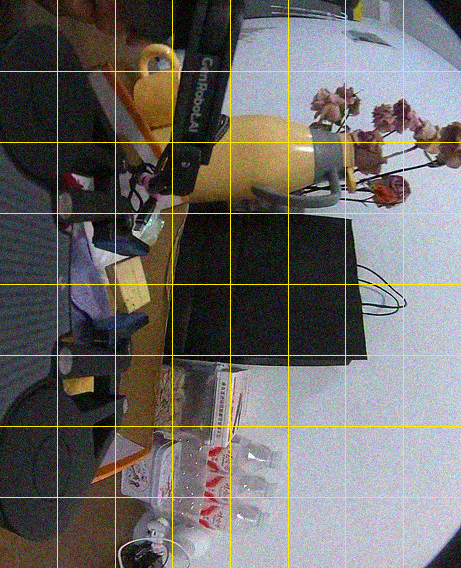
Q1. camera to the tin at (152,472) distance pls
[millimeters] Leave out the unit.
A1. 295

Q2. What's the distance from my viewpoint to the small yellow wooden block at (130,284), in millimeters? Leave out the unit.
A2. 137

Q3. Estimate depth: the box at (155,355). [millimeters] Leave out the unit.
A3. 288

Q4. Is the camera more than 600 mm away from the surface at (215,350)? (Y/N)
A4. N

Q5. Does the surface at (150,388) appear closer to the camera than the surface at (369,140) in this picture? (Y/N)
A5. Y

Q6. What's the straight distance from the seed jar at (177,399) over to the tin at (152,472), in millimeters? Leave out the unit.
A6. 118

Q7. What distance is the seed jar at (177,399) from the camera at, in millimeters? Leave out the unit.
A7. 338

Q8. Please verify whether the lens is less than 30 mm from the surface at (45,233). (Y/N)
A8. N

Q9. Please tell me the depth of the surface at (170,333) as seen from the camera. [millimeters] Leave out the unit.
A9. 390

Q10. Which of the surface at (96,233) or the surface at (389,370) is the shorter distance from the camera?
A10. surface at (96,233)

